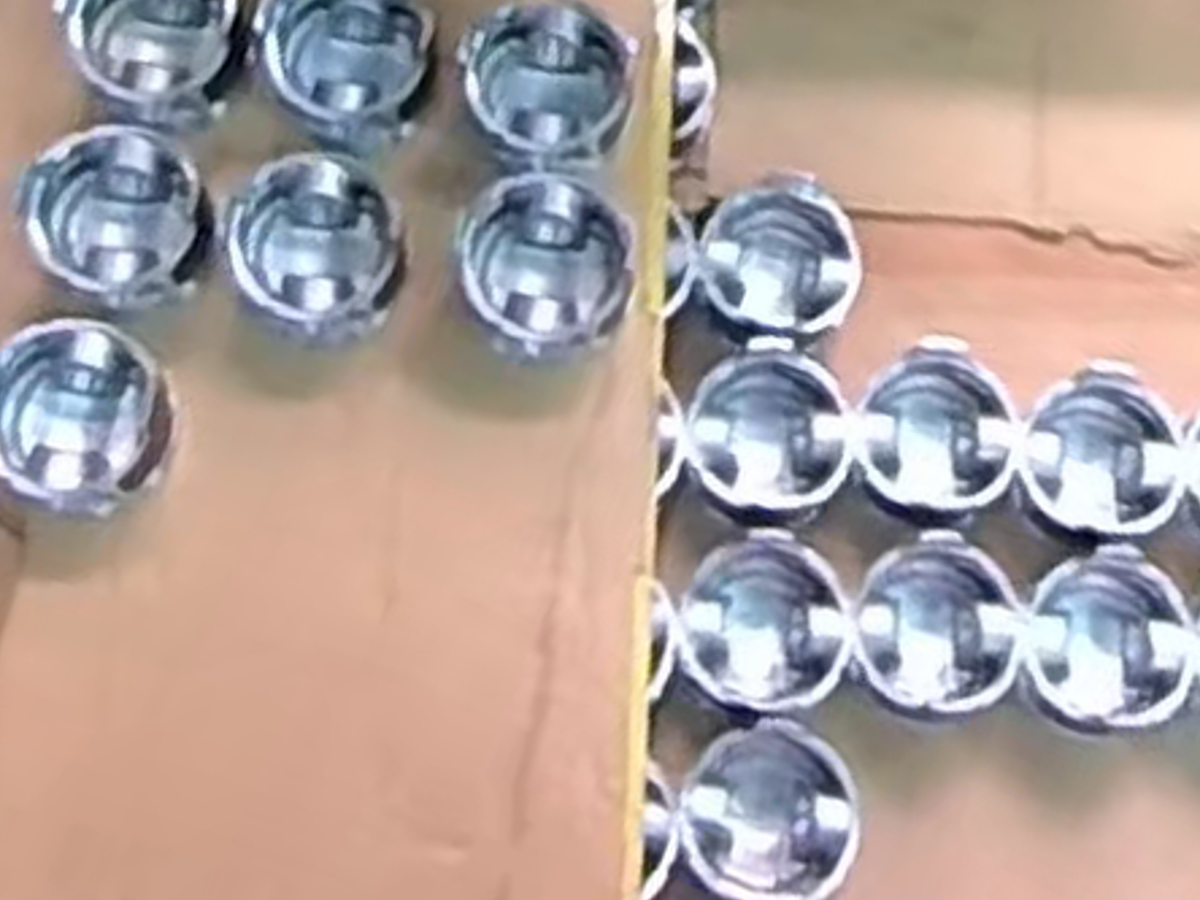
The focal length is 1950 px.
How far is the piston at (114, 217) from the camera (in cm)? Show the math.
Endpoints: (17, 215), (211, 215)
Physical size ≈ 9.7 cm
Apparent size = 211 − 17 = 194 px
Distance = focal length × physical size / apparent size = 1950 × 9.7 / 194 = 97.5 cm
